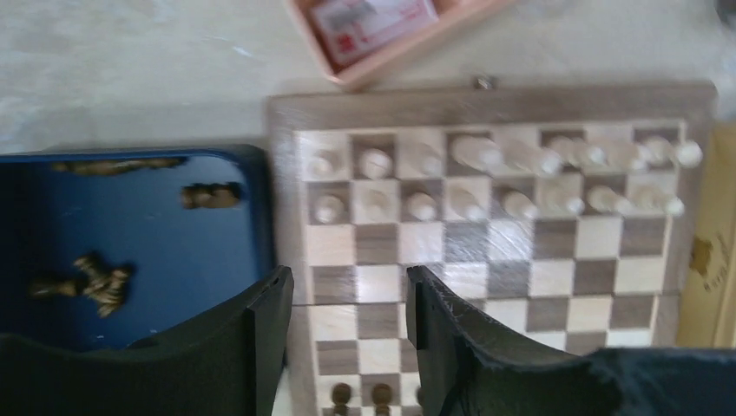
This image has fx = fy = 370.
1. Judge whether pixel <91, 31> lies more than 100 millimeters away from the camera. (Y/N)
Y
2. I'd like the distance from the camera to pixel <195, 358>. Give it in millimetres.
Its depth is about 65 millimeters.
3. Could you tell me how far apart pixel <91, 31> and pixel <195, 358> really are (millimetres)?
About 283 millimeters.
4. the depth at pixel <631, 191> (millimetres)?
Maybe 247 millimeters.
